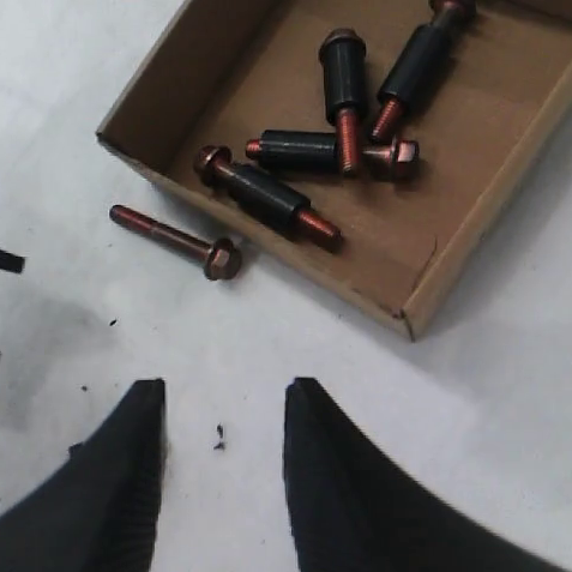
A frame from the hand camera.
[request] If this photo were flipped top-to-bottom, on which side would the copper-coloured bolt @ (393, 161) appear, right or left?
[reply] right
[request] If this photo were printed as a transparency, would the copper-coloured bolt @ (393, 161) appear on the right or left when viewed face-up?
[reply] right
